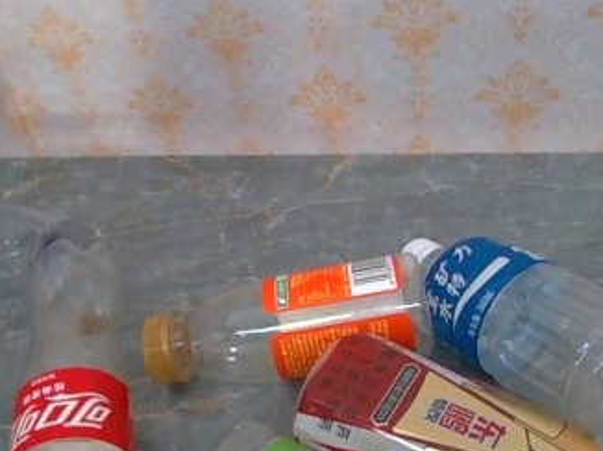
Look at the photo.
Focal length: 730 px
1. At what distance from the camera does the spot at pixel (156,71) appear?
59.1 cm
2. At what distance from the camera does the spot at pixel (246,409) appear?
40.2 cm
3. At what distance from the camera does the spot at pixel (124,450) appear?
34.0 cm
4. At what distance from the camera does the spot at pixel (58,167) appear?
62.9 cm
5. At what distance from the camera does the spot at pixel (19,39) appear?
59.8 cm
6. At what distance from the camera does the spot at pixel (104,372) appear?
37.1 cm
